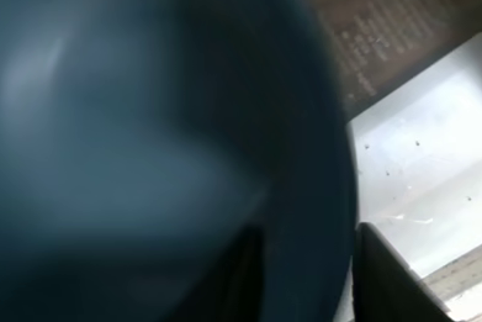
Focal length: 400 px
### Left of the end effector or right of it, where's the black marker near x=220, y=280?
no black marker visible

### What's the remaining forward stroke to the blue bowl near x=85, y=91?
approximately 8 cm

